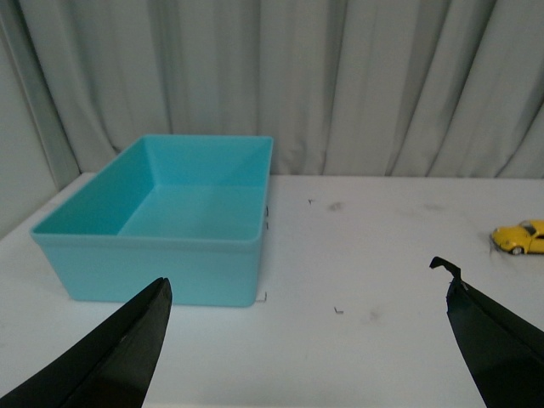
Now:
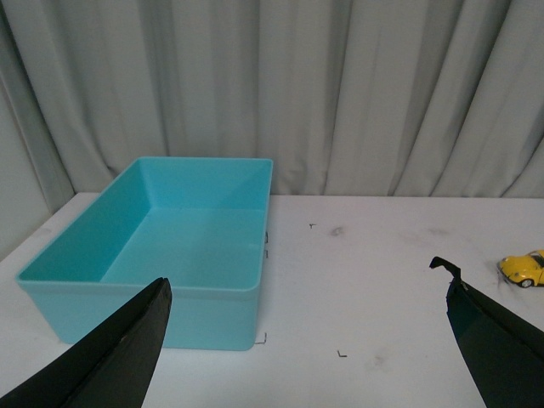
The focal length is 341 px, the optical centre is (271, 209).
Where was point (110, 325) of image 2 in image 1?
on the gripper
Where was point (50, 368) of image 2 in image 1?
on the gripper
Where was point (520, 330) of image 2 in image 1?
on the gripper
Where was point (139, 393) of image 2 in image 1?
on the gripper
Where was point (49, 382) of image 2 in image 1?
on the gripper
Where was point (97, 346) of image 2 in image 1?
on the gripper
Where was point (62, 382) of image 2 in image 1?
on the gripper
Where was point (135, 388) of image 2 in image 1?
on the gripper
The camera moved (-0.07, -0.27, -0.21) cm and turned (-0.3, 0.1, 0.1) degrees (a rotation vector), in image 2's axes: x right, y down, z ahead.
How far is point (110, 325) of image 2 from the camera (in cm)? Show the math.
Match in image 1: it moves with the camera, so can't triangulate
Depth: about 7.7 cm
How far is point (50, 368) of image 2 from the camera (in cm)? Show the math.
Match in image 1: it moves with the camera, so can't triangulate
Depth: about 6.5 cm
